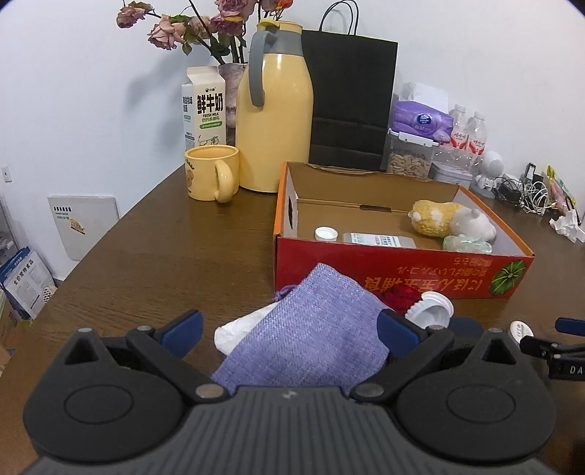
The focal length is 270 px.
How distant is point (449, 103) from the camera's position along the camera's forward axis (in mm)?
564

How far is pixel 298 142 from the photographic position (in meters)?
0.455

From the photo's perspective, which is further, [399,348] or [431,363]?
[399,348]

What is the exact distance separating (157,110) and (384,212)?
0.658 meters

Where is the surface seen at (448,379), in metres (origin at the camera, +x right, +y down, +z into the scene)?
(0.042, 0.036, 0.057)

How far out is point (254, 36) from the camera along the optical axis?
12.28 inches

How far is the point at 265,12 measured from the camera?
37.8 cm

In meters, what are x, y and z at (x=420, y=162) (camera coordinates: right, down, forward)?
(0.290, -0.182, 0.542)

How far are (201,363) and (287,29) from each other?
48.0 cm

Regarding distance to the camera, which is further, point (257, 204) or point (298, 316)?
point (257, 204)

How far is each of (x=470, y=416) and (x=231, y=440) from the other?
52mm

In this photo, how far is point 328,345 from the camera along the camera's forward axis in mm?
189

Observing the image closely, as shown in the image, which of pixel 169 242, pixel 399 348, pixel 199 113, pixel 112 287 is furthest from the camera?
pixel 199 113

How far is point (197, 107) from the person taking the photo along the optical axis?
0.467 metres

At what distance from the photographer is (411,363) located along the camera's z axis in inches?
2.78

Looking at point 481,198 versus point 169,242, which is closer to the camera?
point 169,242

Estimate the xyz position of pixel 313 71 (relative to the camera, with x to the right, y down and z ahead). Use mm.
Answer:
(48, -364, 489)

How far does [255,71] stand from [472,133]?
59.0 cm

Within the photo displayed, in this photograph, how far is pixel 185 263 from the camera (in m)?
0.308

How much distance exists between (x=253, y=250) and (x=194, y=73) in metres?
0.398

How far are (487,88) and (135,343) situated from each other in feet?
2.882

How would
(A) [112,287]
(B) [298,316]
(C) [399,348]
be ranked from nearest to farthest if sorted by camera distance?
1. (C) [399,348]
2. (B) [298,316]
3. (A) [112,287]

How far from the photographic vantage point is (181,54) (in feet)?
1.818
